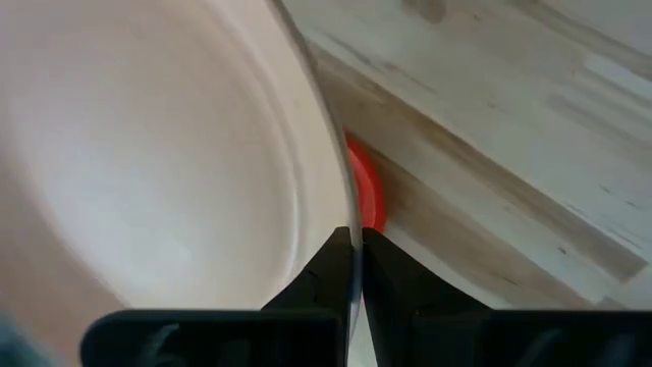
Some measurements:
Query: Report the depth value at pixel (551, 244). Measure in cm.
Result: I'd say 23.7 centimetres.
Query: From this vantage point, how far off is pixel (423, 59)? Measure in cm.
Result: It's about 24.9 centimetres away.
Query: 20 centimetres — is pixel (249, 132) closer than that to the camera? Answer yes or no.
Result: Yes
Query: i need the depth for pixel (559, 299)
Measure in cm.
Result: The depth is 24.2 centimetres.
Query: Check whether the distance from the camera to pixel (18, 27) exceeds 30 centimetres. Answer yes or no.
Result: No
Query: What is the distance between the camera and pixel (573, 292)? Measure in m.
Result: Maybe 0.237 metres.
